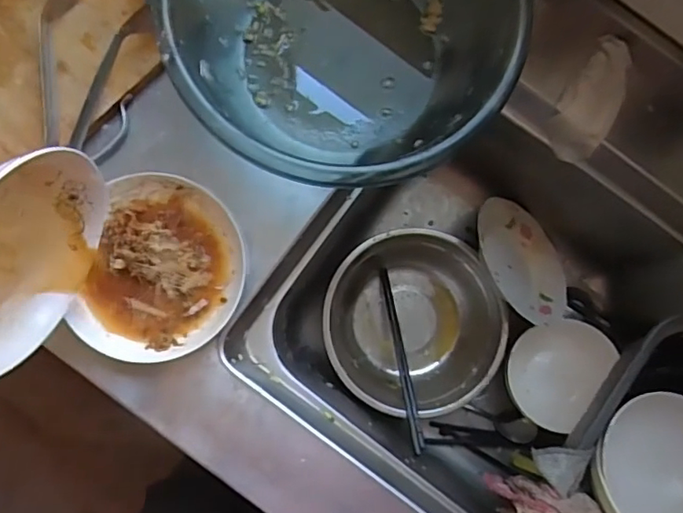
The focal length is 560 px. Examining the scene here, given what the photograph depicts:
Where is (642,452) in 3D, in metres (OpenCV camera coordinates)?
(0.326, 0.212, 0.603)

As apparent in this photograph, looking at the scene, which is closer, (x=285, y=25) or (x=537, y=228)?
(x=285, y=25)

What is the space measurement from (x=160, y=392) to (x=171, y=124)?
265mm

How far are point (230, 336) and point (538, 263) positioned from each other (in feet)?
1.455

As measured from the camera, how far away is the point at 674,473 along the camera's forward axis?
600 millimetres

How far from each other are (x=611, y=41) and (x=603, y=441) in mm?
418

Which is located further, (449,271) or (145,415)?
(449,271)

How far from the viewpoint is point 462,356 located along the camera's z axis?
0.750 metres

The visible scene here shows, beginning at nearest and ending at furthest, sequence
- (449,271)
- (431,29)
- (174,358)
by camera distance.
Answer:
1. (174,358)
2. (431,29)
3. (449,271)

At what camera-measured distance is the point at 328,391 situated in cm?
66.3

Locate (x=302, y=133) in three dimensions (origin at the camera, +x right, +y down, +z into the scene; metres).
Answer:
(-0.040, -0.124, 0.561)

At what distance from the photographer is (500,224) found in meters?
0.740

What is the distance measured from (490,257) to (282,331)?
275 millimetres

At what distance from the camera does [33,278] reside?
446mm

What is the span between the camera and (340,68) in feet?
1.863

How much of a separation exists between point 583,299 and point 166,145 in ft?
1.963

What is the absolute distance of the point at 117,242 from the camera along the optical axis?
1.723 ft

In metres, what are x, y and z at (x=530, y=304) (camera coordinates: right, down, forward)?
(0.246, 0.063, 0.725)

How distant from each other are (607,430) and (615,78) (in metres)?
0.370

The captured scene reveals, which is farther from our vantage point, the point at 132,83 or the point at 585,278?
the point at 585,278

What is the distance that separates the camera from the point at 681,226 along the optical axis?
624 mm

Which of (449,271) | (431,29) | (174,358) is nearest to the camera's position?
(174,358)

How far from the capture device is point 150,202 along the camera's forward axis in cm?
53.1
